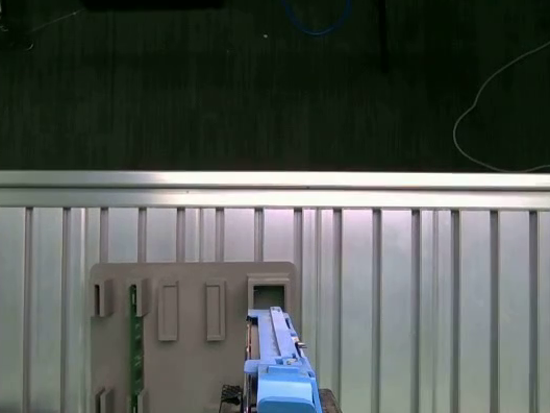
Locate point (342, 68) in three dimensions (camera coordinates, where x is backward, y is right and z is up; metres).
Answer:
(-1.287, 0.203, 0.419)

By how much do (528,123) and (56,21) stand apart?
58.20 inches

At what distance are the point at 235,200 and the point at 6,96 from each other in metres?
1.18

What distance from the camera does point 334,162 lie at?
4.125ft

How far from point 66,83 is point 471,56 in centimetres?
124.4

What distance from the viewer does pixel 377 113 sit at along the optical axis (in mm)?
1279

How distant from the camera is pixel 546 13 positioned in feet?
4.35

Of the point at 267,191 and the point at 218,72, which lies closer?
the point at 267,191

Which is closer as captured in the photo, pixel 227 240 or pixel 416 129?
pixel 227 240

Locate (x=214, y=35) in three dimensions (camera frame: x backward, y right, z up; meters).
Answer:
(-1.275, -0.188, 0.520)

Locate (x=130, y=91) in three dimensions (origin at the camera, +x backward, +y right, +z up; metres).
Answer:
(-1.250, -0.441, 0.351)

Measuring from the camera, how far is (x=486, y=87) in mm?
1304

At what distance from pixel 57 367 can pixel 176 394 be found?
0.415 ft

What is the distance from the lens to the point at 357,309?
1.368 feet

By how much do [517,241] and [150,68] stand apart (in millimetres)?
1137

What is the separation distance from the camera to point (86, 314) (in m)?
0.40

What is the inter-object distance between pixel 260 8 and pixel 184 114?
40.0 cm

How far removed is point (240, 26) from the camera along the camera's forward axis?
1282mm

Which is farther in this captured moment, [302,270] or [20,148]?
[20,148]

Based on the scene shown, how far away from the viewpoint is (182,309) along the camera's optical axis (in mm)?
400

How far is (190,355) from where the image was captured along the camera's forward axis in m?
0.40
